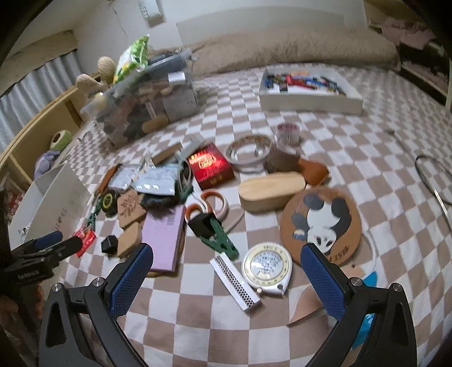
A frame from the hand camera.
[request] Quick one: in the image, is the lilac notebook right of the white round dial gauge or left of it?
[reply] left
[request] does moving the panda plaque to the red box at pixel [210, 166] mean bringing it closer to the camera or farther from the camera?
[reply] farther
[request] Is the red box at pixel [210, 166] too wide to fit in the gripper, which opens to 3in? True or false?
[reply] false
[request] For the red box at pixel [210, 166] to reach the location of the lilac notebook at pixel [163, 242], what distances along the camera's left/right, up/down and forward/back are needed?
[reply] left: 2.2in, down: 4.1in and back: 2.3in
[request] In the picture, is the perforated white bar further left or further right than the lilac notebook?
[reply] right
